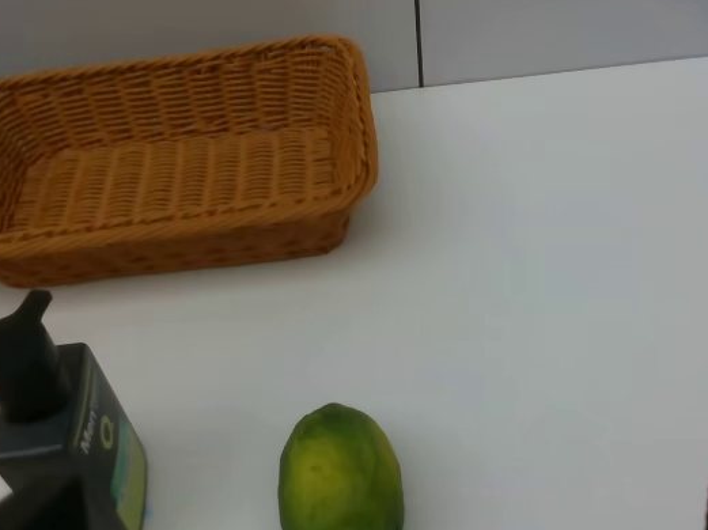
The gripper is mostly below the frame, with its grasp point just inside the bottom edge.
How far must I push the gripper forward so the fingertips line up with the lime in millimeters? About 199 millimetres along the axis.
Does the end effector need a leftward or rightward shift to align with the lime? Left, I think.
